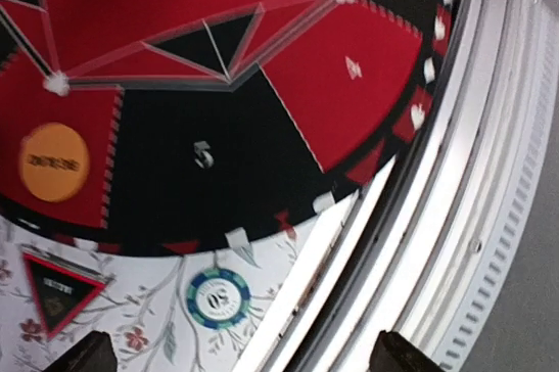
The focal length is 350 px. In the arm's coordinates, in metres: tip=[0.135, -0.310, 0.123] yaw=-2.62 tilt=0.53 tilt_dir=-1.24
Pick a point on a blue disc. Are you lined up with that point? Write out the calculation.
Blue disc: at (219, 294)
Spot straight below the gripper: (224, 276)
Error right in the picture ~ -0.003 m
Error up in the picture ~ -0.012 m
Picture right, in the arm's axes = (cos(yaw), sin(yaw)) = (cos(-2.62), sin(-2.62)) = (-0.867, -0.498)
Picture up, in the arm's axes = (-sin(yaw), cos(yaw)) = (0.498, -0.867)
Move = error right * picture right + error up * picture up = -0.003 * (-0.867, -0.498) + (-0.012) * (0.498, -0.867) = (-0.003, 0.012) m
New position = tip + move = (0.135, -0.310) + (-0.003, 0.012) = (0.132, -0.298) m
Distance to move = sqrt((-0.003)**2 + 0.012**2) = 0.012 m
Lined up (within 0.02 m)? 0.012 < 0.02, so yes
